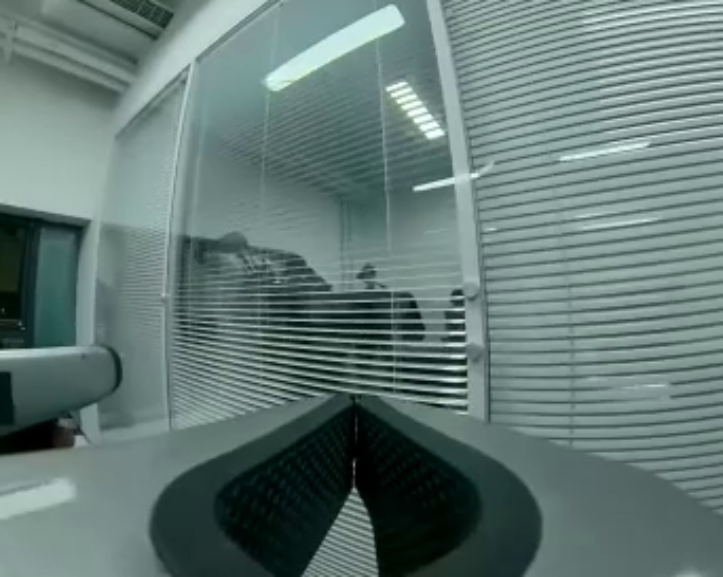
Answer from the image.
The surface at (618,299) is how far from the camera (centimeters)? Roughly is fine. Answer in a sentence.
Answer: Measured from the camera, the surface at (618,299) is 42 cm away.
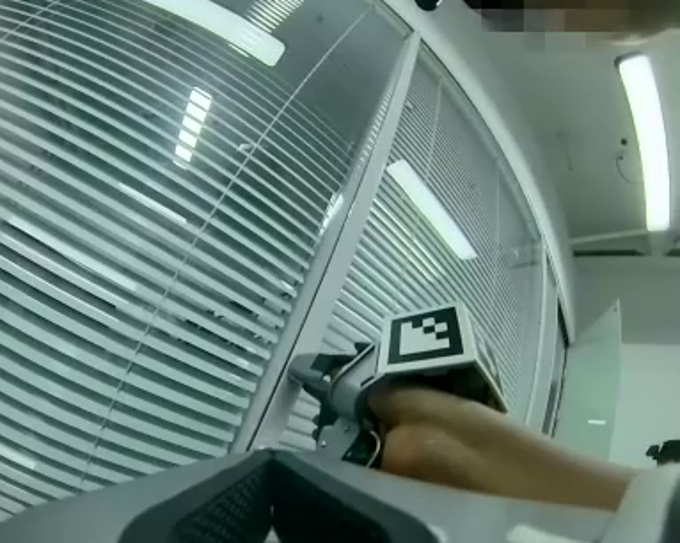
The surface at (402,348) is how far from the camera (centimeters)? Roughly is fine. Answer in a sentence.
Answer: Measured from the camera, the surface at (402,348) is 19 cm away.
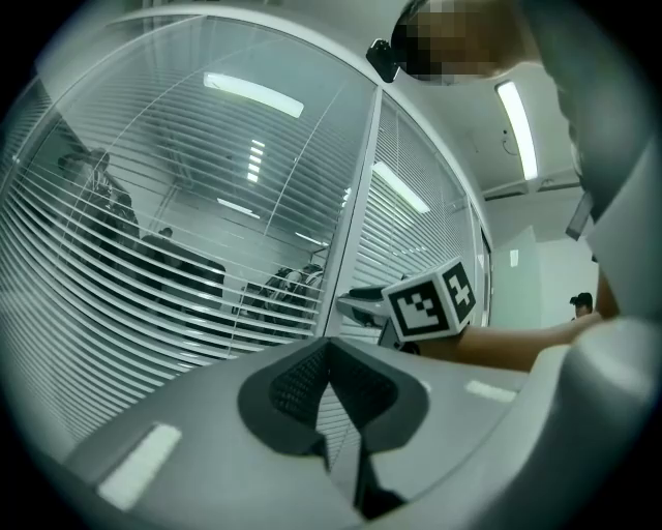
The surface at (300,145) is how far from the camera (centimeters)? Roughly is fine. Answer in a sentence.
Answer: Measured from the camera, the surface at (300,145) is 32 cm away.
